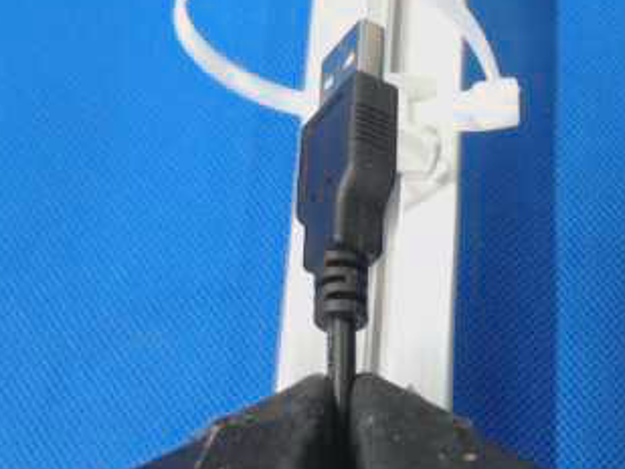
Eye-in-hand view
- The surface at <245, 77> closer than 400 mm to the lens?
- Yes.
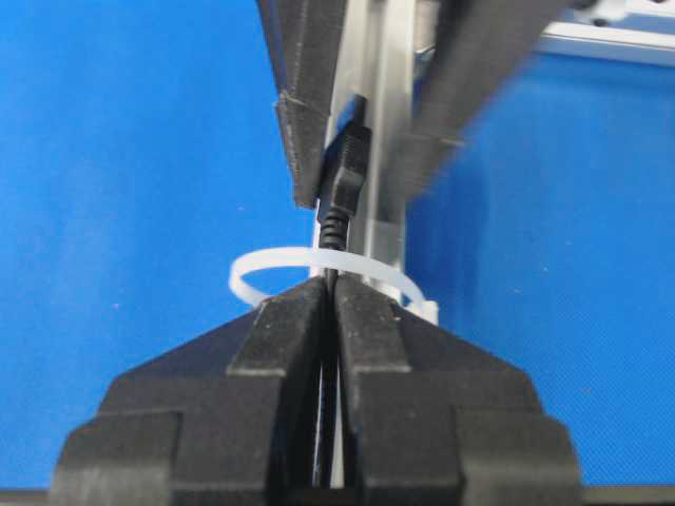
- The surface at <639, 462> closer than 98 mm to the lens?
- No.
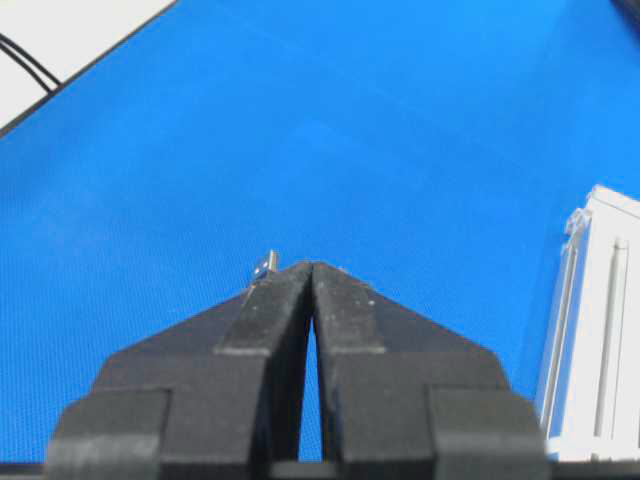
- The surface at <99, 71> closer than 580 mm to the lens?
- Yes.
